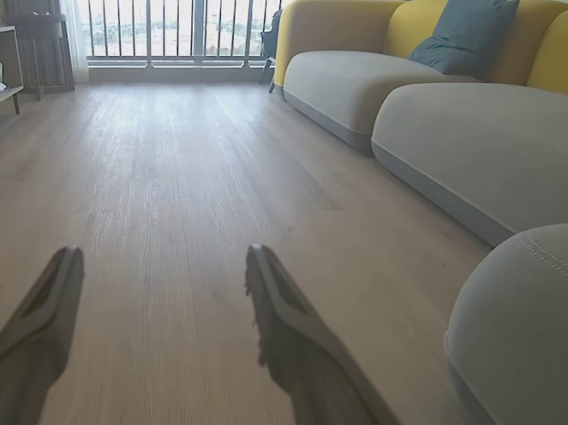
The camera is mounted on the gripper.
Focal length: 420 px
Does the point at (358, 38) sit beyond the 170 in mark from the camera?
No.
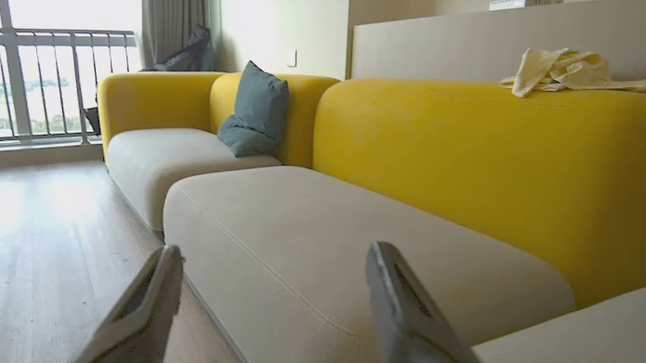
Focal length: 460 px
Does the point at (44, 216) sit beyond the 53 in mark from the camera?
Yes.
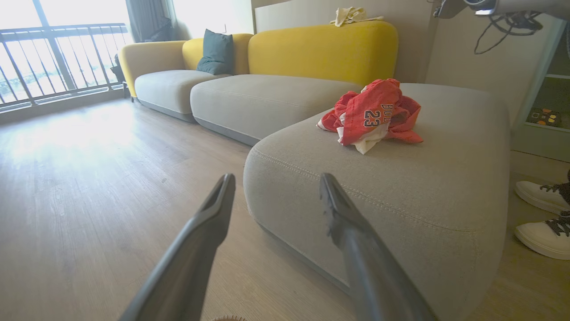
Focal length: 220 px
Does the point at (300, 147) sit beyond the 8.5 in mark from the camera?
Yes.
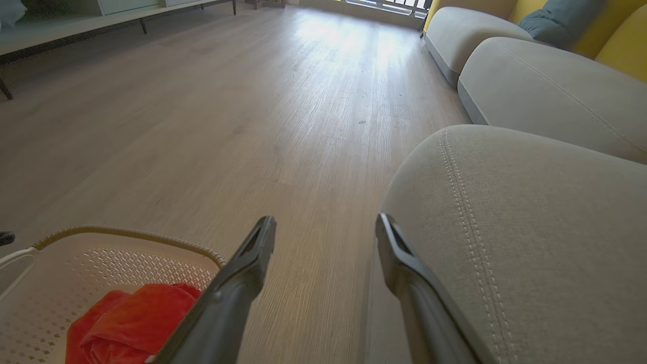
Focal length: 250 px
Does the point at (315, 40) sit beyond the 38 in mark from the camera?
Yes.
